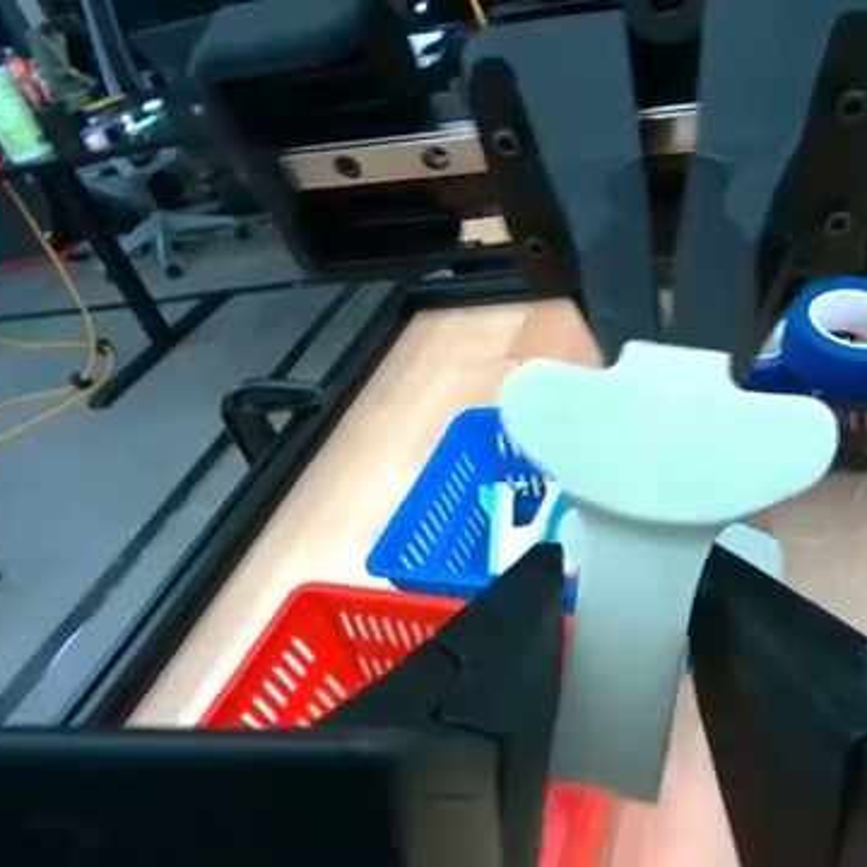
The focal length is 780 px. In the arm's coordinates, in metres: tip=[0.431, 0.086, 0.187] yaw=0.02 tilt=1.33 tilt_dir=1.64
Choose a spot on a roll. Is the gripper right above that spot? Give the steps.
Roll: at (856, 328)
Spot straight below the gripper: (621, 576)
Offset right in the picture ~ 0.115 m
Offset up in the picture ~ 0.259 m
Picture right, in the arm's axes = (cos(yaw), sin(yaw)) = (cos(0.02), sin(0.02)) = (1.000, 0.020)
Picture up, in the arm's axes = (-sin(yaw), cos(yaw)) = (-0.020, 1.000)
Move = offset right * picture right + offset up * picture up = 0.115 * (1.000, 0.020) + 0.259 * (-0.020, 1.000) = (0.110, 0.261) m
Goal = tip + move = (0.431, 0.086) + (0.110, 0.261) = (0.541, 0.347) m
Distance to move = sqrt(0.110**2 + 0.261**2) = 0.283 m
Lined up (within 0.02 m)? 0.283 >= 0.02, so no
